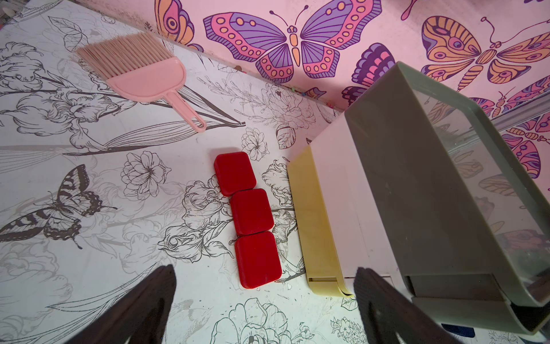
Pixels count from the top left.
how far do the fingers have to go forward to get to the pink brush
Report lengths in inches.
10.7
What planar move lines the claw up with the pink brush, no forward motion? Report lengths in inches. Positive means right and down.
(-7.7, -3.2)
Tool tip moves 20 inches along its heading. Still short of the pink handle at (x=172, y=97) afterwards? (Y/N)
N
lateral offset of the pink handle from the gripper fingers? Report lengths in inches. Use signs: + is right.
-5.9
From the camera's perspective on the wrist, up or down to point at the pink handle?
up
